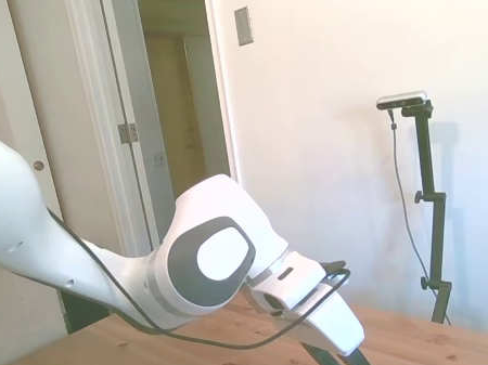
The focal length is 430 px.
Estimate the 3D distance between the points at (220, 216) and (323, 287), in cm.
14.3
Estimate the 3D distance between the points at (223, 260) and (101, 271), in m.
0.154
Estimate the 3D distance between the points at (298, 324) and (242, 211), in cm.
16.0
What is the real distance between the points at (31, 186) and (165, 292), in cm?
16.2
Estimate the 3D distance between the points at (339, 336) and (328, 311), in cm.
3.0
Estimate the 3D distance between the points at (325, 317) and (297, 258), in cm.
8.6
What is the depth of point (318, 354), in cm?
60.3
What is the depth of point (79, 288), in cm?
47.8
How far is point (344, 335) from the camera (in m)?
0.466
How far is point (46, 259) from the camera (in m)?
0.444
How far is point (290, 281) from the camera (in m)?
0.484
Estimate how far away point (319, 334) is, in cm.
49.3
